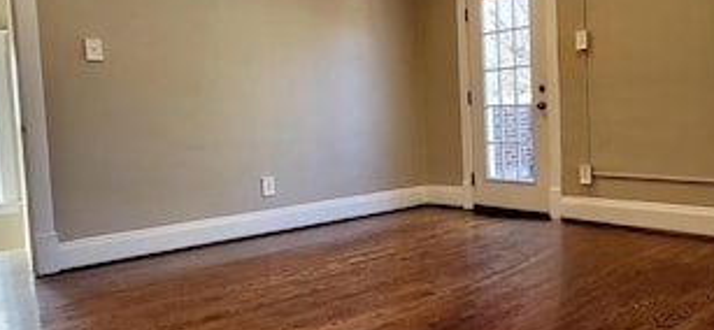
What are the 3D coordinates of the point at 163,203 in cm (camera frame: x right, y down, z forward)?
(-113, 22, 413)

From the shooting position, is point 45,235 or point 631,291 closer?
point 631,291

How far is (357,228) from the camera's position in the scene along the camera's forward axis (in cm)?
435

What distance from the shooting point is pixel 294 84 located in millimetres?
4532

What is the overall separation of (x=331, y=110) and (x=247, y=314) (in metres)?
2.29

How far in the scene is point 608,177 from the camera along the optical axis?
3709mm

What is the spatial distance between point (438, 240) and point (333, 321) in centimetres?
143

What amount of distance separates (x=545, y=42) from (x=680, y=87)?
107cm

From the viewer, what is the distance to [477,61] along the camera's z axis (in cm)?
460

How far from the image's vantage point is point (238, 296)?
2.95 metres

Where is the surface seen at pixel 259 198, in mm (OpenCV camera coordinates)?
(-619, 218, 4439)

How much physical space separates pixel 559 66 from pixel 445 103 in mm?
1210

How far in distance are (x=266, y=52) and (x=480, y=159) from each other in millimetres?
1753

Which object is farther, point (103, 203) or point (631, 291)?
point (103, 203)

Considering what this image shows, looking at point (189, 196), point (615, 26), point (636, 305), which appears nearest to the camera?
point (636, 305)

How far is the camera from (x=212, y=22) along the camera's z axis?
4200 mm

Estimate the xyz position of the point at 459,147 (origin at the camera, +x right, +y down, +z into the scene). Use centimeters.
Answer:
(84, -14, 487)

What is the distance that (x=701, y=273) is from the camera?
2.55 m

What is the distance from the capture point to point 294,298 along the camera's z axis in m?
2.83

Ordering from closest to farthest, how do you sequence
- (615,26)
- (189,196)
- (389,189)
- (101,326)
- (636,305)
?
(636,305)
(101,326)
(615,26)
(189,196)
(389,189)

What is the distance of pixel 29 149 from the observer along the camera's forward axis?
12.2ft

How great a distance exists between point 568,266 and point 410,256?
0.88 metres

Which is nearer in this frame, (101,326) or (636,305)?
(636,305)
